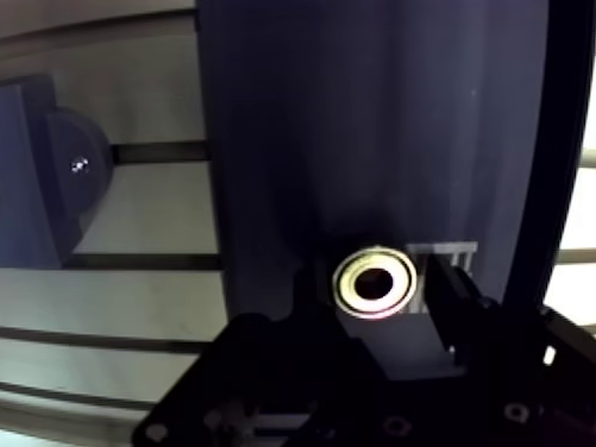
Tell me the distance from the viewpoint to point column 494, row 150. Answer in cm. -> Estimated at 16.1 centimeters.
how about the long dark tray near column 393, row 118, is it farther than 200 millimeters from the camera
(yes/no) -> no
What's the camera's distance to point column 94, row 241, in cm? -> Looks like 18.8 centimeters.
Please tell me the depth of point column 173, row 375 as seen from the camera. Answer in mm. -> About 226 millimeters.
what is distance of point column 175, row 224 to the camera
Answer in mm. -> 184 millimeters.
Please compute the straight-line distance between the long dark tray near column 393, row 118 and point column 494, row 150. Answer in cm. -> roughly 4.2 centimeters
